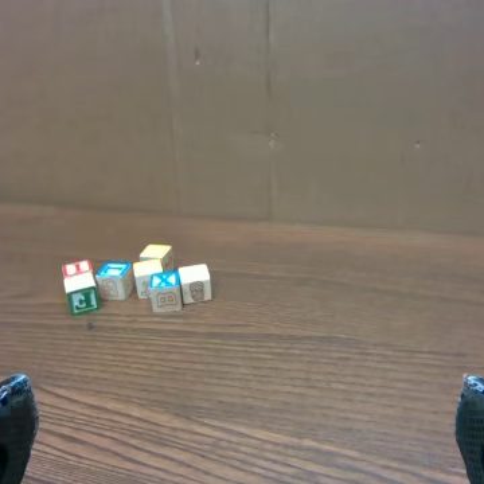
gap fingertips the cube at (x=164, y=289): 35.4 cm
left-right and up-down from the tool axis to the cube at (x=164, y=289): 8.2 cm to the left, then 15.7 cm down
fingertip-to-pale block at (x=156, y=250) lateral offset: 10.5 cm to the left
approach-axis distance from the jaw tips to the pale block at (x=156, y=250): 38.9 cm
